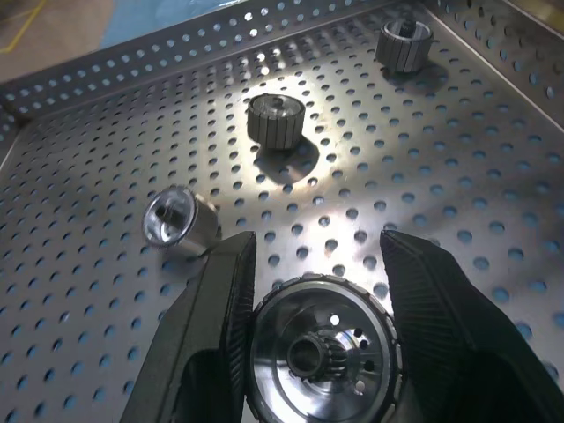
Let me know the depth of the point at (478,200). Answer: Roughly 16.7 centimetres
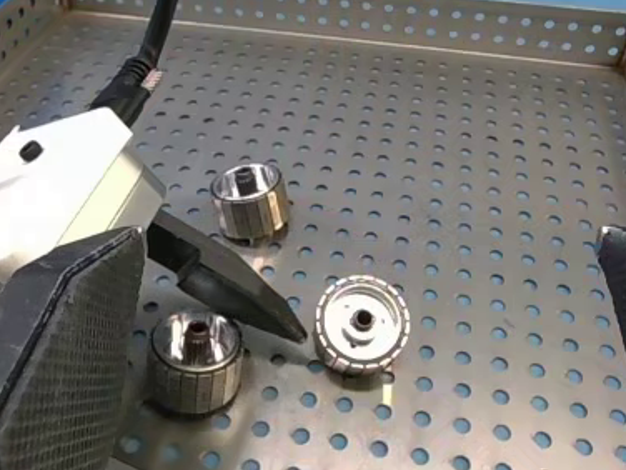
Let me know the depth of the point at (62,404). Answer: Roughly 7.1 centimetres
